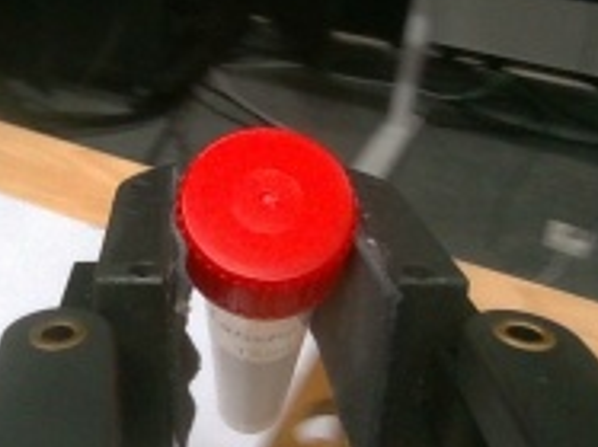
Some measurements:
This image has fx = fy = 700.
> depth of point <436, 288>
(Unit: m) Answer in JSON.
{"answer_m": 0.07}
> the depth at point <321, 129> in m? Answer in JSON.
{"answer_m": 1.81}
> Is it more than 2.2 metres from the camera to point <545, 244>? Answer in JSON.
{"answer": false}
